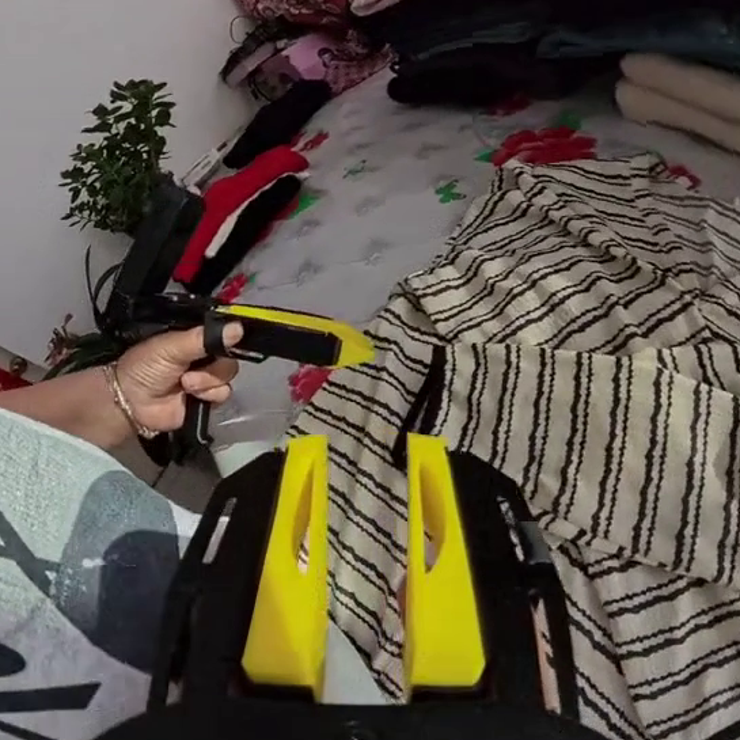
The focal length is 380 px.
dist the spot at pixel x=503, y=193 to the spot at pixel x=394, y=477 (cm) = 29.2
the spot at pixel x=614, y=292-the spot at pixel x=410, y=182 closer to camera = spot at pixel x=614, y=292
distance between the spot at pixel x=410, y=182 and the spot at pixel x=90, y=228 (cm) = 103.1
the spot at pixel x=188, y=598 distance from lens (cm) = 6.1
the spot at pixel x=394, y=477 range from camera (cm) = 27.1
